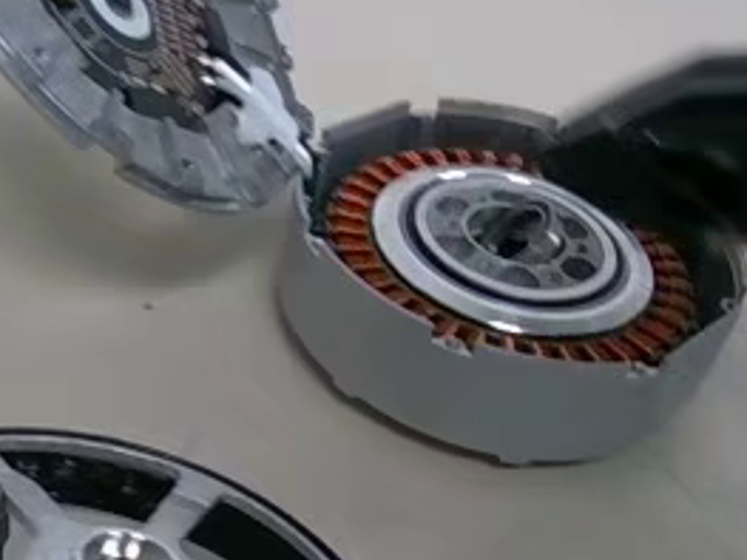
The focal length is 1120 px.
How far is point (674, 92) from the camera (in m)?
0.19
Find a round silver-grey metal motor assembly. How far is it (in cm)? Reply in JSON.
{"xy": [526, 325], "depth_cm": 20.5}
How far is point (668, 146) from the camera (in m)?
0.20
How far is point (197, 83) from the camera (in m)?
0.22
